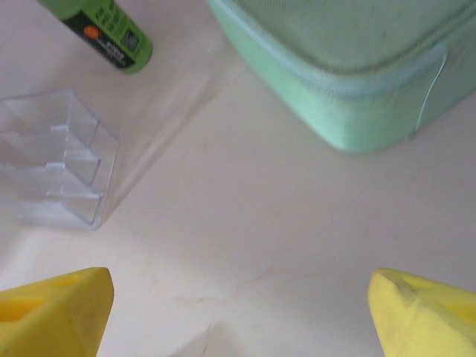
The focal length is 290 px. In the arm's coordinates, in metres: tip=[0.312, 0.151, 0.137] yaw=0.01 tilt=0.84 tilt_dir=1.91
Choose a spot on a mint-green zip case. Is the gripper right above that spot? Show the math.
Mint-green zip case: pixel (349, 67)
Going straight down, the gripper lands at: (299, 277)
Error right in the picture ≈ 0.044 m
Error up in the picture ≈ 0.098 m
Picture right, in the arm's axes = (cos(yaw), sin(yaw)) = (cos(0.01), sin(0.01)) = (1.000, 0.010)
Picture up, in the arm's axes = (-sin(yaw), cos(yaw)) = (-0.010, 1.000)
Move = error right × picture right + error up × picture up = 0.044 × (1.000, 0.010) + 0.098 × (-0.010, 1.000) = (0.043, 0.098) m
Goal = tip + move = (0.312, 0.151) + (0.043, 0.098) = (0.355, 0.249) m
Length of the move = √(0.043² + 0.098²) = 0.107 m
Lined up (within 0.02 m)? 0.107 ≥ 0.02, so no
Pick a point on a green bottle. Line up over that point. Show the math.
Green bottle: pixel (100, 30)
Going straight down, the gripper lands at: (299, 277)
Error right in the picture ≈ -0.162 m
Error up in the picture ≈ 0.220 m
Picture right, in the arm's axes = (cos(yaw), sin(yaw)) = (cos(0.01), sin(0.01)) = (1.000, 0.010)
Picture up, in the arm's axes = (-sin(yaw), cos(yaw)) = (-0.010, 1.000)
Move = error right × picture right + error up × picture up = -0.162 × (1.000, 0.010) + 0.220 × (-0.010, 1.000) = (-0.164, 0.218) m
Goal = tip + move = (0.312, 0.151) + (-0.164, 0.218) = (0.148, 0.369) m
Length of the move = √((-0.164)² + 0.218²) = 0.273 m
Lined up before moving (within 0.02 m)? 0.273 ≥ 0.02, so no
